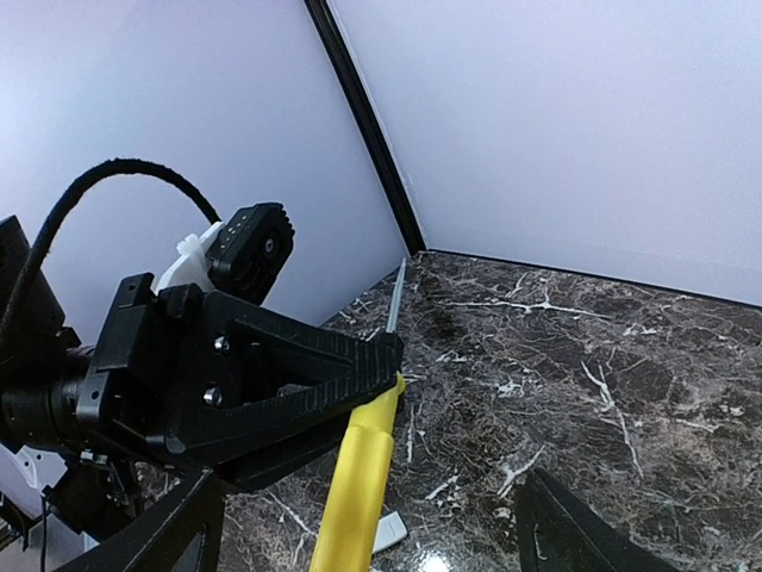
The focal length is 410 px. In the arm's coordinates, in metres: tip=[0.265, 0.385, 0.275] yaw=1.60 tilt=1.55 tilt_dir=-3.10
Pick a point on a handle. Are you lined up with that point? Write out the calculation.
Handle: pixel (357, 477)
Spot straight below the gripper: below the picture
Offset right in the picture ≈ -0.010 m
Offset up in the picture ≈ 0.020 m
Picture right, in the arm's axes = (cos(yaw), sin(yaw)) = (cos(1.60), sin(1.60)) = (-0.029, 1.000)
Picture up, in the arm's axes = (-sin(yaw), cos(yaw)) = (-1.000, -0.029)
Move = offset right · picture right + offset up · picture up = -0.010 · (-0.029, 1.000) + 0.020 · (-1.000, -0.029) = (-0.020, -0.011) m
Goal = tip + move = (0.265, 0.385) + (-0.020, -0.011) = (0.245, 0.374) m
Distance to move = √((-0.020)² + (-0.011)²) = 0.023 m
Lined up (within 0.02 m)? 0.023 ≥ 0.02, so no
